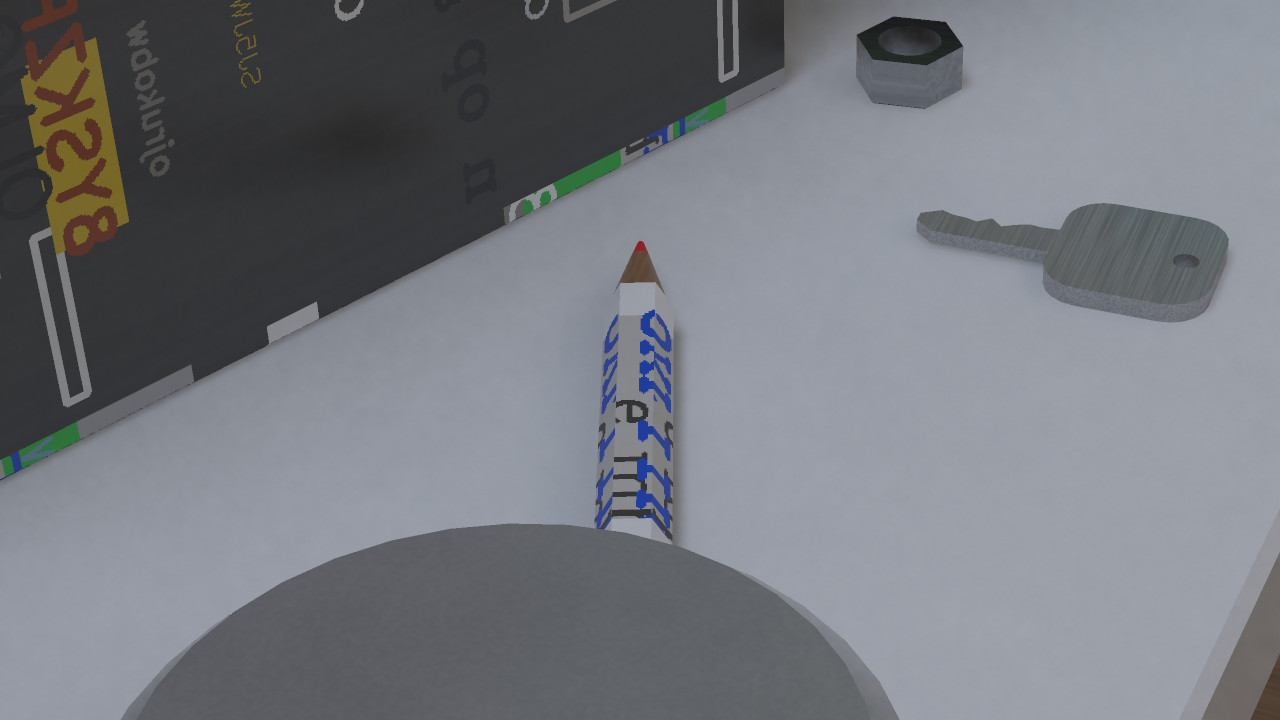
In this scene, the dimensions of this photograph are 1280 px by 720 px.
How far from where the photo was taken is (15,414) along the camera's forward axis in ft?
1.155

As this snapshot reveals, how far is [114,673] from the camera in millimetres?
322

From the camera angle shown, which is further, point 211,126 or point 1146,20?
point 1146,20

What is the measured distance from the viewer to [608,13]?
0.401 meters

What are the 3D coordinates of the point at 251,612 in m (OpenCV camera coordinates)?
(-0.042, 0.027, 0.277)

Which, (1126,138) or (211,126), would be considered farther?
(1126,138)

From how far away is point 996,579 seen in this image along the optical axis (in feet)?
1.084

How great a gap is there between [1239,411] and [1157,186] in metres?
0.061

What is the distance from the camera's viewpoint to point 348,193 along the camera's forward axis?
1.242ft

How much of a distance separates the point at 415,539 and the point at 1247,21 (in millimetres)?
228

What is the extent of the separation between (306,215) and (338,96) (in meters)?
0.019

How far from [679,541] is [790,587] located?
0.018m

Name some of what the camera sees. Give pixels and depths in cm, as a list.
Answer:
- key [1106,257]: 38.6 cm

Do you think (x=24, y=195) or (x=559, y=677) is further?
(x=24, y=195)

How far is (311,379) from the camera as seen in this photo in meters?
0.373

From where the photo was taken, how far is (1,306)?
343 millimetres

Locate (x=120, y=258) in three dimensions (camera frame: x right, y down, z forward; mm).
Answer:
(-72, -14, 354)

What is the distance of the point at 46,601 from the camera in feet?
1.096
